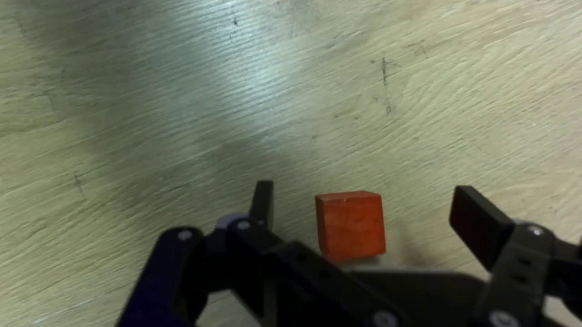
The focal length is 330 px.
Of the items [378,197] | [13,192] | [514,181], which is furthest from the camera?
[514,181]

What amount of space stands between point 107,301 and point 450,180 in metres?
0.274

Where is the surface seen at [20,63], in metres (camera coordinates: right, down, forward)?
(-0.197, -0.073, 0.242)

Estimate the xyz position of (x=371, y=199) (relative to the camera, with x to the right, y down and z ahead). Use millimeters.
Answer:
(51, 22, 216)

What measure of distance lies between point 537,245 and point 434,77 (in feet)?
0.612

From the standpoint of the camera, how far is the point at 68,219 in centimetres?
24.2

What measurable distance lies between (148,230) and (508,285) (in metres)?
0.229

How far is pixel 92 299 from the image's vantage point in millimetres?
242

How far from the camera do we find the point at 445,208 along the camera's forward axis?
0.863ft

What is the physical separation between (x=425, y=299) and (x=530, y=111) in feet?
0.832

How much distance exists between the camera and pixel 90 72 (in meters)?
0.245

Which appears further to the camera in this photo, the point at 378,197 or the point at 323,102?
the point at 323,102

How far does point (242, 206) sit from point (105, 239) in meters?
0.101

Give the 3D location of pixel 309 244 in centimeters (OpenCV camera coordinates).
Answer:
(1.3, 6.1, 25.4)

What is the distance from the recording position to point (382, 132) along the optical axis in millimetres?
260

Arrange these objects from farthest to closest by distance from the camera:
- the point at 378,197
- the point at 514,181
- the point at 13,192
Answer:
the point at 514,181
the point at 13,192
the point at 378,197

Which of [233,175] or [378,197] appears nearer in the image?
[378,197]

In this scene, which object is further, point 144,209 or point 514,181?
point 514,181

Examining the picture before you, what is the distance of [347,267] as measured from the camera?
10.09 inches

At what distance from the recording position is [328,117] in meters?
0.257

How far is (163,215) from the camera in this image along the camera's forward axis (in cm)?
24.7

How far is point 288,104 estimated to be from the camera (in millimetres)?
255

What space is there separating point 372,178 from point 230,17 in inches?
6.45
